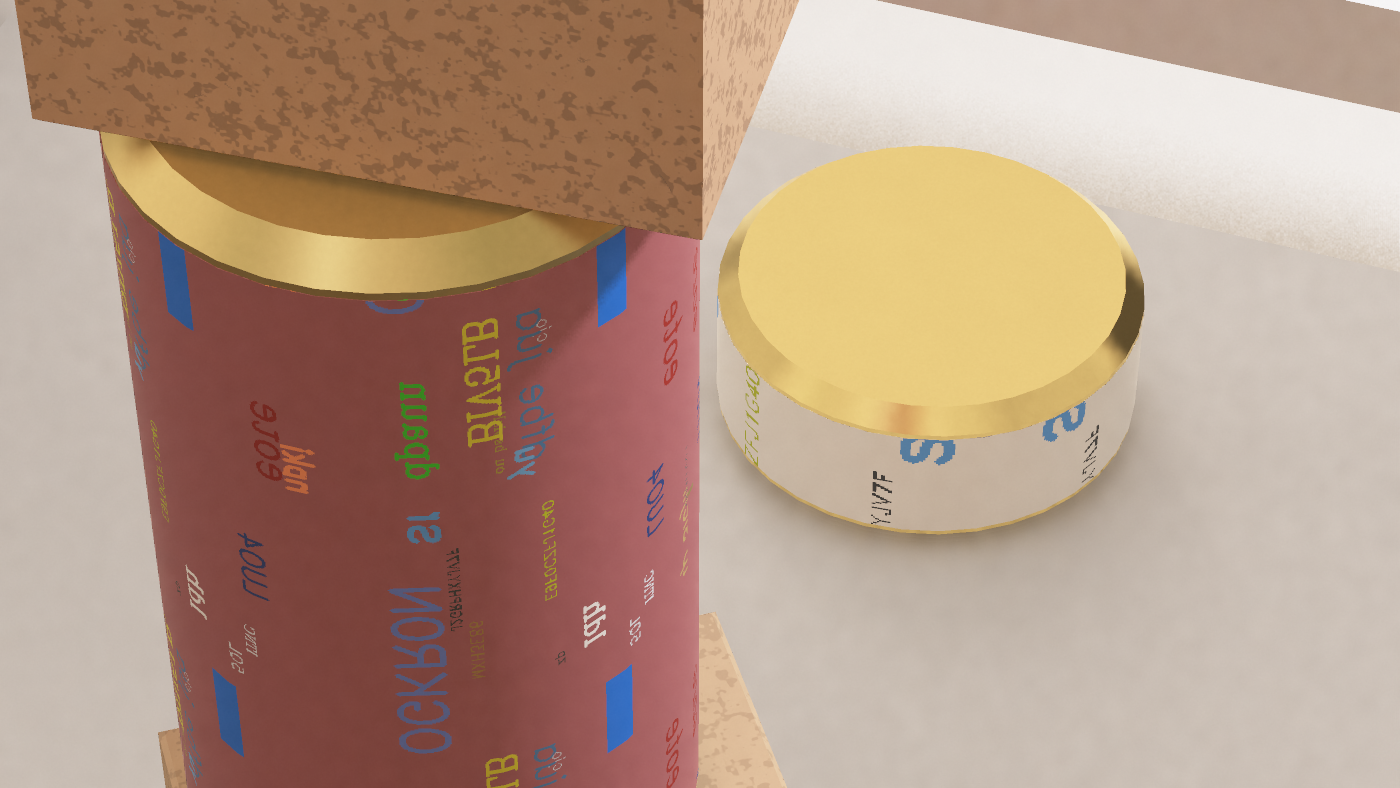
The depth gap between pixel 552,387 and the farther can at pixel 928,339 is 34.7 cm.
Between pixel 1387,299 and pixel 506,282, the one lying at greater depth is pixel 1387,299.
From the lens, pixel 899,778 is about 74.3 cm away.
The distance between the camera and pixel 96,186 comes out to 86.3 cm.
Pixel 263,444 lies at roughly 43.5 cm from the camera.
